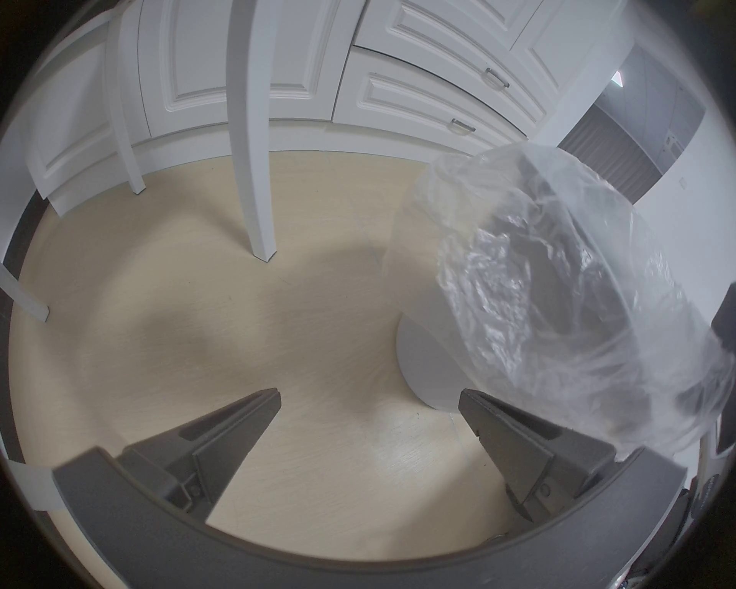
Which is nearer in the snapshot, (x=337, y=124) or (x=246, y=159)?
(x=246, y=159)

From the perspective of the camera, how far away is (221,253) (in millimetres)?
245

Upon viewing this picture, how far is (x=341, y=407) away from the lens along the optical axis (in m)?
0.210

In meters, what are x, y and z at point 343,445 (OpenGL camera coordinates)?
(-0.027, -0.169, -0.191)

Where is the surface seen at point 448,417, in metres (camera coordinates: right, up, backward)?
(0.115, -0.173, -0.241)

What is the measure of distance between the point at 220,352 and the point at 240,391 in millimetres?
52

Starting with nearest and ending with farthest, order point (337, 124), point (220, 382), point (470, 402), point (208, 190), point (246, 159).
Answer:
point (470, 402)
point (246, 159)
point (220, 382)
point (208, 190)
point (337, 124)

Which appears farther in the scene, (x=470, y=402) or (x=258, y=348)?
(x=258, y=348)

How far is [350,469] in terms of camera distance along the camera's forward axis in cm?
17.9

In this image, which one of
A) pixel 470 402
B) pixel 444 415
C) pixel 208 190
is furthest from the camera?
pixel 208 190

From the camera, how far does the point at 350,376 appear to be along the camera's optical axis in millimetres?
230

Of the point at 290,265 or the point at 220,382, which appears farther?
the point at 290,265

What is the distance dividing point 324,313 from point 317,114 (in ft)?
1.438

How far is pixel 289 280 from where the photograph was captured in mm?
261

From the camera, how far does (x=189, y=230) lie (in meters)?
0.242

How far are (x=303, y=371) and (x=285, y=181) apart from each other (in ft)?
1.167

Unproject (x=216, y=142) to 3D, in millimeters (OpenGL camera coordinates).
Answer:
(-332, 337, -299)

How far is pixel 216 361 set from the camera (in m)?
0.188

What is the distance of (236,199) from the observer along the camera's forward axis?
296mm

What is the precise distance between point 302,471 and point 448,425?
0.647 ft

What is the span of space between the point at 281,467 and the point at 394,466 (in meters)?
0.130

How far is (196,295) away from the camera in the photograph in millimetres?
209

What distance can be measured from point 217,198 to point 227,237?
0.345ft
